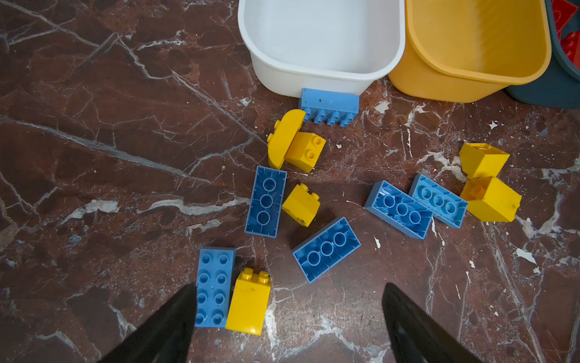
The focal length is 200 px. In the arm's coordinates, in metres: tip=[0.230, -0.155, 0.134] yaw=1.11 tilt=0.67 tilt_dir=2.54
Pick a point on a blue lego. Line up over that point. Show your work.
Blue lego: pixel (333, 242)
Going straight down, the gripper lands at: (273, 256)
Offset right in the picture ≈ 0.060 m
Offset up in the picture ≈ 0.014 m
Picture right, in the arm's axes = (cos(yaw), sin(yaw)) = (cos(1.11), sin(1.11)) = (0.445, 0.896)
Picture up, in the arm's axes = (-sin(yaw), cos(yaw)) = (-0.896, 0.445)
Move = offset right * picture right + offset up * picture up = 0.060 * (0.445, 0.896) + 0.014 * (-0.896, 0.445) = (0.014, 0.060) m
New position = tip + move = (0.230, -0.155) + (0.014, 0.060) = (0.244, -0.095) m
Distance to move = sqrt(0.014^2 + 0.060^2) = 0.062 m
Lined up already (within 0.02 m)? 0.062 >= 0.02, so no
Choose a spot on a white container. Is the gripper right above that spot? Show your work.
White container: pixel (319, 44)
Going straight down, the gripper lands at: (273, 256)
Offset right in the picture ≈ 0.057 m
Offset up in the picture ≈ 0.245 m
Picture right, in the arm's axes = (cos(yaw), sin(yaw)) = (cos(1.11), sin(1.11)) = (0.445, 0.896)
Picture up, in the arm's axes = (-sin(yaw), cos(yaw)) = (-0.896, 0.445)
Move = offset right * picture right + offset up * picture up = 0.057 * (0.445, 0.896) + 0.245 * (-0.896, 0.445) = (-0.194, 0.160) m
New position = tip + move = (0.230, -0.155) + (-0.194, 0.160) = (0.036, 0.005) m
Distance to move = sqrt((-0.194)^2 + 0.160^2) = 0.251 m
Lined up (within 0.02 m)? 0.251 >= 0.02, so no
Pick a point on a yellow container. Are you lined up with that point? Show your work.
Yellow container: pixel (478, 47)
Going straight down, the gripper lands at: (273, 256)
Offset right in the picture ≈ 0.281 m
Offset up in the picture ≈ 0.255 m
Picture right, in the arm's axes = (cos(yaw), sin(yaw)) = (cos(1.11), sin(1.11)) = (0.445, 0.896)
Picture up, in the arm's axes = (-sin(yaw), cos(yaw)) = (-0.896, 0.445)
Move = offset right * picture right + offset up * picture up = 0.281 * (0.445, 0.896) + 0.255 * (-0.896, 0.445) = (-0.103, 0.365) m
New position = tip + move = (0.230, -0.155) + (-0.103, 0.365) = (0.127, 0.210) m
Distance to move = sqrt((-0.103)^2 + 0.365^2) = 0.379 m
Lined up (within 0.02 m)? 0.379 >= 0.02, so no
